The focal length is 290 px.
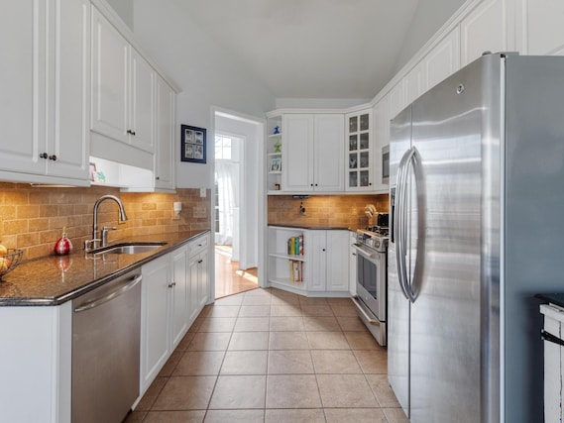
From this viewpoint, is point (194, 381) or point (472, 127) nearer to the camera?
point (472, 127)

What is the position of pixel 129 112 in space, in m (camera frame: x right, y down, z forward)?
(-1.12, -0.73, 2.17)

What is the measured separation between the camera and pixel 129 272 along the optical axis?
1.55m

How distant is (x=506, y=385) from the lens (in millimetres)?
1009

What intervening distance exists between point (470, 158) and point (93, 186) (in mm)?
2470

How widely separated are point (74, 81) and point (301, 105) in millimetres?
3432

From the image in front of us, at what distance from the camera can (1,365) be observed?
1.03 meters

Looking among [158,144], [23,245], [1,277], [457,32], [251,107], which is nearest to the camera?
[1,277]

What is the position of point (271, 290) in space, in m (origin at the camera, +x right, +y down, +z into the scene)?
(-0.15, 1.11, 4.10)

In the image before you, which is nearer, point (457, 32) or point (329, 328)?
point (457, 32)

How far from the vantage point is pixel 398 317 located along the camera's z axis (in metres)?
1.71

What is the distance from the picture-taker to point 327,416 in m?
1.70

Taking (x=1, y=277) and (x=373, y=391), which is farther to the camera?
(x=373, y=391)

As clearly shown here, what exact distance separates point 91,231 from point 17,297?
1.35 meters

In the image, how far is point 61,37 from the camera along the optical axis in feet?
4.76

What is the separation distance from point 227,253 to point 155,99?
179 inches

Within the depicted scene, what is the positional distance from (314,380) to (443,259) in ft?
4.42

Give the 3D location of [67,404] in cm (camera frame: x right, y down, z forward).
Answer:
(-79, 72, 110)

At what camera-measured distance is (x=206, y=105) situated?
3565mm

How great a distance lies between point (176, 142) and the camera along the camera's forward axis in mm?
3229

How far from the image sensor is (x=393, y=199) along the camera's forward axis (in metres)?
1.91

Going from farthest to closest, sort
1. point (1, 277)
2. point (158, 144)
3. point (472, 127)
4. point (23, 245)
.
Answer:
point (158, 144), point (23, 245), point (1, 277), point (472, 127)

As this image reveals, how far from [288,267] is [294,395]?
2.50m
